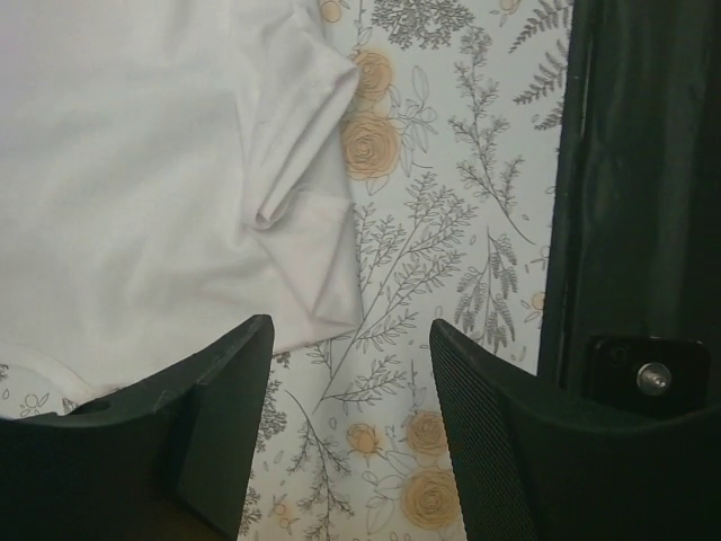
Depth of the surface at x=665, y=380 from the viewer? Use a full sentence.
The depth at the surface at x=665, y=380 is 0.260 m.
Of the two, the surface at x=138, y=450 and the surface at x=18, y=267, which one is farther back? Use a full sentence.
In this photo, of the surface at x=138, y=450 and the surface at x=18, y=267, the more distant one is the surface at x=18, y=267.
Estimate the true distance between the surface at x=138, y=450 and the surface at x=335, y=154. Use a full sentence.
From the surface at x=138, y=450 to the surface at x=335, y=154 it is 0.218 m.
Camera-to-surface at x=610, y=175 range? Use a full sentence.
Seen from the camera, the surface at x=610, y=175 lies at a depth of 0.258 m.
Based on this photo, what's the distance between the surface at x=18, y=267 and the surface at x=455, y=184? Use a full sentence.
The vector from the surface at x=18, y=267 to the surface at x=455, y=184 has a length of 0.265 m.
